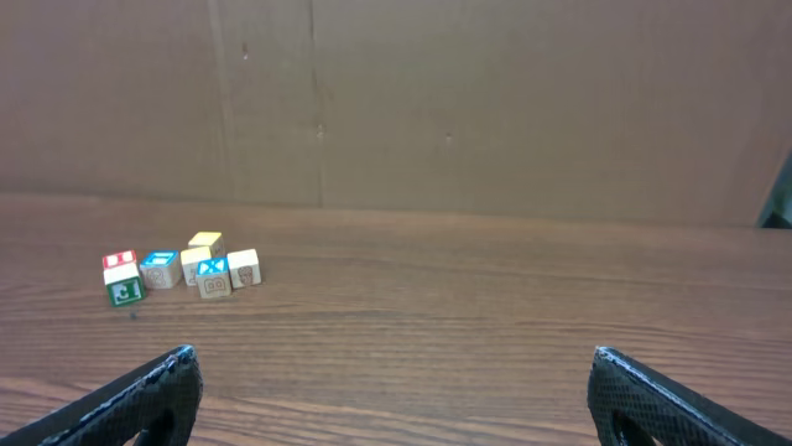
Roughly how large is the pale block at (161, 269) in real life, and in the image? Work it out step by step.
Physical size: about 4.1 cm
Edge pixels: (161, 250), (161, 288)
Apparent size = 288 - 250 = 38 px
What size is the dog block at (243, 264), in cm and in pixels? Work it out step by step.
Physical size: about 3.8 cm
Edge pixels: (240, 251), (248, 285)
Apparent size = sqrt((248 - 240)^2 + (285 - 251)^2) = 35 px
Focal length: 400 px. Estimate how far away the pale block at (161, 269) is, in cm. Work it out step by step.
Depth = focal length * physical size / apparent size = 400 * 4.1 / 38 = 43.2 cm
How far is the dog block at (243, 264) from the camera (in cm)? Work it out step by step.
Depth = focal length * physical size / apparent size = 400 * 3.8 / 35 = 43.4 cm
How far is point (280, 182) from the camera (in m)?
0.642
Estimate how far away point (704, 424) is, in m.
0.061
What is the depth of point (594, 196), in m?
0.597
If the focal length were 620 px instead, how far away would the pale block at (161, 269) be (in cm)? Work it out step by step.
Depth = focal length * physical size / apparent size = 620 * 4.1 / 38 = 66.9 cm
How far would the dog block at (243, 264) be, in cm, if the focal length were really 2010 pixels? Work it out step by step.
Depth = focal length * physical size / apparent size = 2010 * 3.8 / 35 = 218.2 cm
